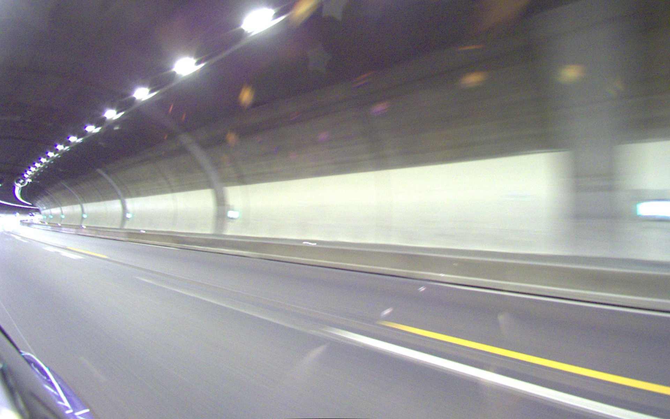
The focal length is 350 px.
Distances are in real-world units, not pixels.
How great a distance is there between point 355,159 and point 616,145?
340 inches

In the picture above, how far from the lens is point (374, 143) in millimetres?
13885

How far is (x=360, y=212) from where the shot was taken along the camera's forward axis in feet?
49.8

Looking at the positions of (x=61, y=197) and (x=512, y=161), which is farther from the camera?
(x=61, y=197)

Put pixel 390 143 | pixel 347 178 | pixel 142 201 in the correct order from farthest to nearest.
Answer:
pixel 142 201, pixel 347 178, pixel 390 143

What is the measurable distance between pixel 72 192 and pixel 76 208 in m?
3.80

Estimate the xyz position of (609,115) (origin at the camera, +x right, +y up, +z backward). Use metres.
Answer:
(7.37, 2.38, -9.16)

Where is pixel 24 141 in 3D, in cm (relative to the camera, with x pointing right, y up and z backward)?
(-2782, 594, -3173)

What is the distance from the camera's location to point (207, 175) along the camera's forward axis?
2310 cm

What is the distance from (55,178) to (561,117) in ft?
192

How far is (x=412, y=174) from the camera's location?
43.9ft

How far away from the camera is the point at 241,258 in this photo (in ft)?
35.4

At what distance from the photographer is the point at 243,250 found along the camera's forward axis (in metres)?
11.8

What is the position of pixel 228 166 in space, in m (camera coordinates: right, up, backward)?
(-6.15, 2.48, -21.03)

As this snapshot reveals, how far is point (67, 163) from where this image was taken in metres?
38.0

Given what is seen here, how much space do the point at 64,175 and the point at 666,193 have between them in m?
55.3

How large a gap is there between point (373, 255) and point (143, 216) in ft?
99.4

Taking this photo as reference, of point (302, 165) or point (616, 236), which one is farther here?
point (302, 165)

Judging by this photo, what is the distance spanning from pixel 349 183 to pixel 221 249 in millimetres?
6109

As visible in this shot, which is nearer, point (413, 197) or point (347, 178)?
point (413, 197)

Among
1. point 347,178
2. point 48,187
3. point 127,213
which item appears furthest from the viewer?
point 48,187

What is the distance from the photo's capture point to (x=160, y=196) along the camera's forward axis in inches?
1160

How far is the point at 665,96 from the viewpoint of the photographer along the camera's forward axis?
8.35 meters
